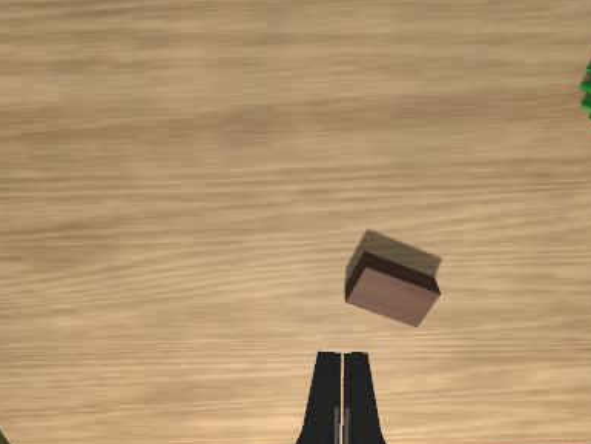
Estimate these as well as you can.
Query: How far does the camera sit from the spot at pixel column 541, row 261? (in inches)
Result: 10.7
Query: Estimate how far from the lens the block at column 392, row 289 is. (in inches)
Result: 10.6
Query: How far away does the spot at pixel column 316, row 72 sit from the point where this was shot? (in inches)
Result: 9.0
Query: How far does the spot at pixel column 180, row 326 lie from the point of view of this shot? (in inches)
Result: 12.9
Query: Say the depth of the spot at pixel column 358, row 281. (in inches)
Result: 10.6
